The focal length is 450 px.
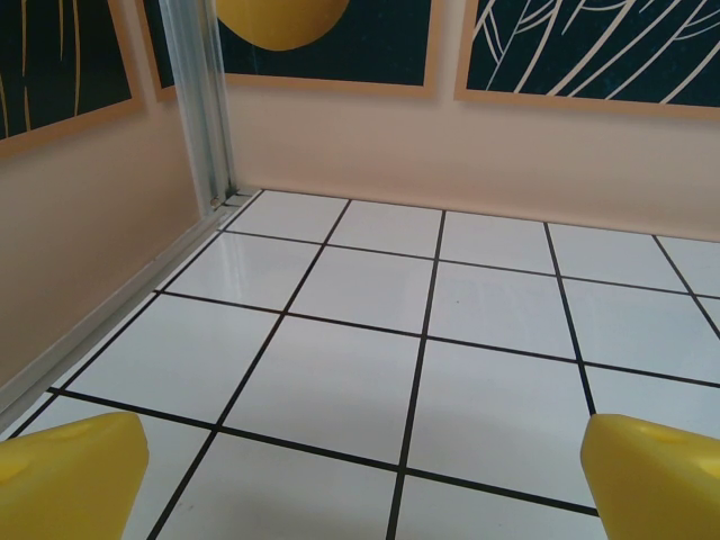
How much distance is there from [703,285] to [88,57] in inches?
20.53

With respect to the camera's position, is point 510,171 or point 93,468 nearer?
point 93,468

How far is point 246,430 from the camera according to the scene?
234mm

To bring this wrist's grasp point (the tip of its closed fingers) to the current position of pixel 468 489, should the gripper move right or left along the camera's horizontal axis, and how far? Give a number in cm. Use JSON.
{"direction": "right", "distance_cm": 5.1}

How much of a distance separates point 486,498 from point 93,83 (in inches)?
15.81

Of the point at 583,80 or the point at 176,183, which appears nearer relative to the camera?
the point at 583,80

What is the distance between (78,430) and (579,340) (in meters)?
0.295

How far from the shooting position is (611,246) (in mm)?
402

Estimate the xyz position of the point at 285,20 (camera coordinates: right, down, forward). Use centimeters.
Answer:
(-7.2, -24.9, 43.8)

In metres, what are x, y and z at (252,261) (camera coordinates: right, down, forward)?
(-0.088, -0.009, 0.373)

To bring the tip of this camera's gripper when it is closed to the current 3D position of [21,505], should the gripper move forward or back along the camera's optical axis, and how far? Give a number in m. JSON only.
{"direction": "back", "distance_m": 0.031}

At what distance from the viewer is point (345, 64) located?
17.55 inches

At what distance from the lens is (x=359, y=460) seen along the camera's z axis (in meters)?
0.221

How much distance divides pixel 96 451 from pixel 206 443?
162 millimetres

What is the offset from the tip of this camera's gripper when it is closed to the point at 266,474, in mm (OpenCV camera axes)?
(-46, 63, 120)

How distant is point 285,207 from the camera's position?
0.458 meters

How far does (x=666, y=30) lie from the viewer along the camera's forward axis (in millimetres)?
371

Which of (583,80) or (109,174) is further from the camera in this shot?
(583,80)

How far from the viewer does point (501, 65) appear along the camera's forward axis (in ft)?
1.355

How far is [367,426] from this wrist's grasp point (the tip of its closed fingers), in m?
0.152

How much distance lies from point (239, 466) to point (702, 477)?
19.8 centimetres

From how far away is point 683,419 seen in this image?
0.803ft

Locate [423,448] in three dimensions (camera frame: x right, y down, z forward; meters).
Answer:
(0.034, 0.090, 0.227)

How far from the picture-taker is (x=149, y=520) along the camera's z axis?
194 mm

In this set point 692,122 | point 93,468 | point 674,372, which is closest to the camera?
point 93,468

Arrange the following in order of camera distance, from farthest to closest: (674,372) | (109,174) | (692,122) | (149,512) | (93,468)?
(692,122) > (109,174) > (674,372) > (149,512) > (93,468)
